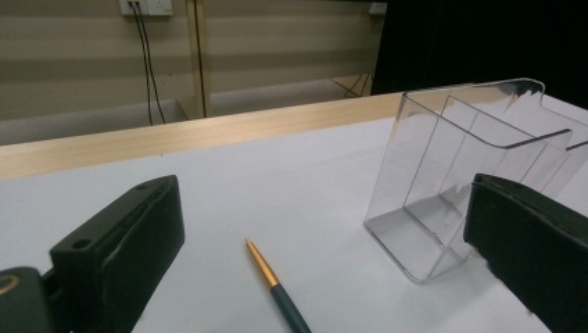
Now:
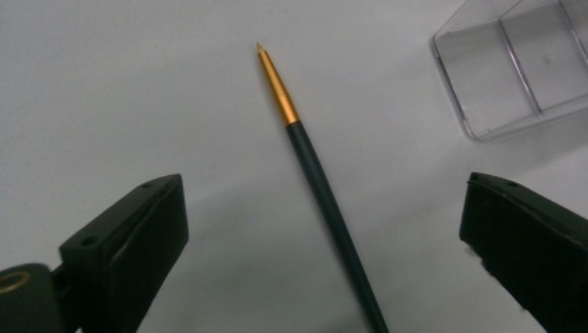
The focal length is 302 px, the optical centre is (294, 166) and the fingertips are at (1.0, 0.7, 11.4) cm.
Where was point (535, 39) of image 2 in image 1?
[432, 214]
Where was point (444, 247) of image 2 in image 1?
out of view
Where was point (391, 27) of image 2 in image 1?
[335, 219]
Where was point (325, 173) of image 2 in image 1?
[307, 324]
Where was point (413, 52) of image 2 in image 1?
[354, 232]
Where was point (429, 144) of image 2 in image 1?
[385, 292]
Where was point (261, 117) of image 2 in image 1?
[250, 286]
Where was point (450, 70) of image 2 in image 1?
[382, 239]
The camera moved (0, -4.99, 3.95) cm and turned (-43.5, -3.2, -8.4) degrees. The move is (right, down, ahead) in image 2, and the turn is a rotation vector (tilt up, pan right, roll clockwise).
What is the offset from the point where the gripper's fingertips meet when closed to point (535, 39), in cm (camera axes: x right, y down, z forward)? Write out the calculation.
Same point in image 1: (432, 214)
Lens distortion: small
Without the rotation = (432, 214) rotated by (43.5, 3.2, 8.4) degrees = (488, -14)
Parallax in y = -14 - 39 = -53 px
Pixels from centre = -14 - 166 = -180 px
Depth = (focal length × move down - pixels from centre × move ahead) / parallax = (302 × (-4.99) - (-180) × 3.95) / (-53) = (-1506.98 - (-711)) / (-53) = -795.98 / (-53) = 15.0 cm
Right of the camera ≈ 12.1 cm
Down from the camera ≈ -6.4 cm
From the fingertips = (right, down, depth) - fingertips = (12.1, -6.4, 15.0) - (1.0, 0.7, 11.4) = (11.1, -7.1, 3.6) cm
Would closing now pinch that exact spot? no
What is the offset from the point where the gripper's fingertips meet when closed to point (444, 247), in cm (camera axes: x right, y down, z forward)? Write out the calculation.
Same point in image 1: out of view, so can't triangulate
Estimated depth ≈ 13.4 cm
Right of the camera = (x - centre x) × depth / focal length = (444 - 294) × 13.4 / 302 = 6.7 cm
Down from the camera = (y - centre y) × depth / focal length = (247 - 166) × 13.4 / 302 = 3.6 cm
From the fingertips = (right, down, depth) - fingertips = (6.7, 3.6, 13.4) - (1.0, 0.7, 11.4) = (5.7, 2.9, 2.0) cm
Would closing now pinch that exact spot? no
